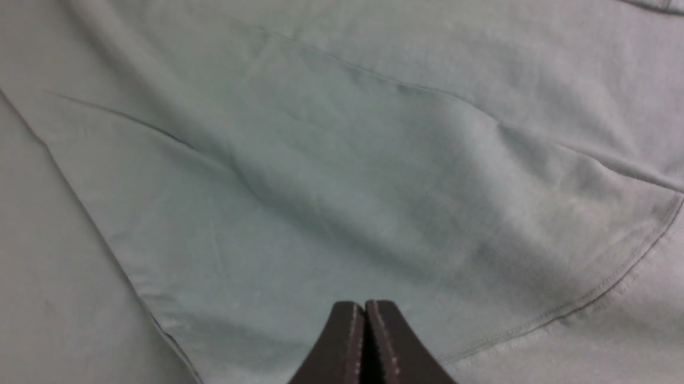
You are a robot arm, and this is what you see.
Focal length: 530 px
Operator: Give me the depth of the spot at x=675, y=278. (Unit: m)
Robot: 0.239
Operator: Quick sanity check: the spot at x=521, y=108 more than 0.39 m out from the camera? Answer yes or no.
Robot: No
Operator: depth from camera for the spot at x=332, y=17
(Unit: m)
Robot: 0.345
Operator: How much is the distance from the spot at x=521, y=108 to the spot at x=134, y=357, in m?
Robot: 0.243
